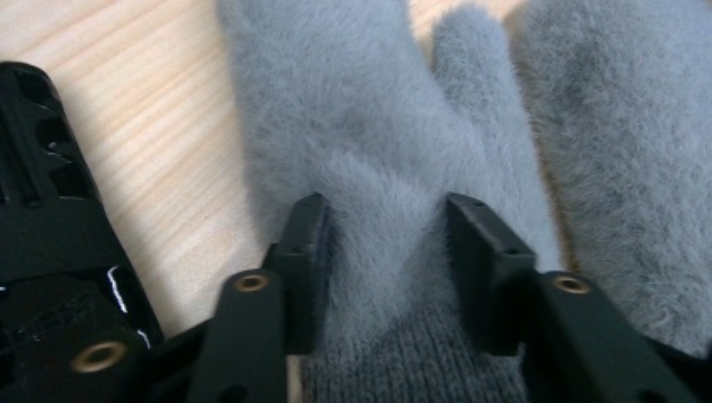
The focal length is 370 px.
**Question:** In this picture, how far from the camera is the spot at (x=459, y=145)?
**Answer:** 11 centimetres.

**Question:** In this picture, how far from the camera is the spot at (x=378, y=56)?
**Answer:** 12 centimetres.

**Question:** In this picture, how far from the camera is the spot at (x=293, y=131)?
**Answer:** 11 centimetres.

